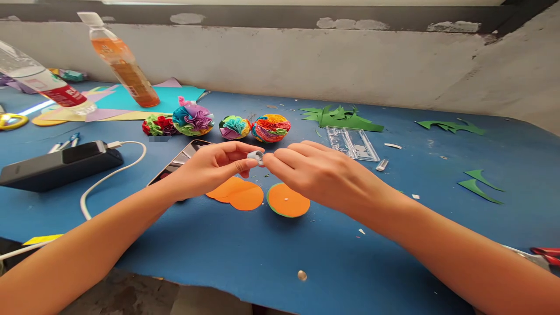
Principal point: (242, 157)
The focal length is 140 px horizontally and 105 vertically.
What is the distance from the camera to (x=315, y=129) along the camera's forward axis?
1.162 ft

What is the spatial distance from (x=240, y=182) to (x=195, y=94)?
1.460ft

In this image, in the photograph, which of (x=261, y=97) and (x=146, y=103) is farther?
(x=261, y=97)

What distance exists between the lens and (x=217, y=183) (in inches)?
5.88

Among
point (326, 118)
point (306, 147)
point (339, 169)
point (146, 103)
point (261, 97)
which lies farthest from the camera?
point (261, 97)

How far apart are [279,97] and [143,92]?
16.17 inches

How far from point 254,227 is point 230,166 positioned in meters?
0.13

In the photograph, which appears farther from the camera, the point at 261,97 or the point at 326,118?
the point at 261,97

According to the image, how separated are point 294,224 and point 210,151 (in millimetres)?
188

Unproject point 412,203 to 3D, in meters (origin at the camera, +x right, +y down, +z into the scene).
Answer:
(0.141, 0.051, 0.115)

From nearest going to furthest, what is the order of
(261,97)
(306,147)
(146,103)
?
(306,147) → (146,103) → (261,97)

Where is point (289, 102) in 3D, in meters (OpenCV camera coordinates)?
(0.155, -0.237, 0.456)

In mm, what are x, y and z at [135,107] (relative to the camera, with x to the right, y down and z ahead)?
(-325, -199, 423)

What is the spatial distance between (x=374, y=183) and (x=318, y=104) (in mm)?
435

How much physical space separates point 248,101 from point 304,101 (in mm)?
188

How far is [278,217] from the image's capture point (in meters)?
0.21

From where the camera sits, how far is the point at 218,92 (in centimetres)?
49.5

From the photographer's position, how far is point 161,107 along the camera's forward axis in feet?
1.41

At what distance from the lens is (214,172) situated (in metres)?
0.15

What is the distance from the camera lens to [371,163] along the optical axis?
286 mm

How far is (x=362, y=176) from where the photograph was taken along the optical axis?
11.6 centimetres

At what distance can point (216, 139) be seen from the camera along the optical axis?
338 millimetres

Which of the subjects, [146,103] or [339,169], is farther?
[146,103]
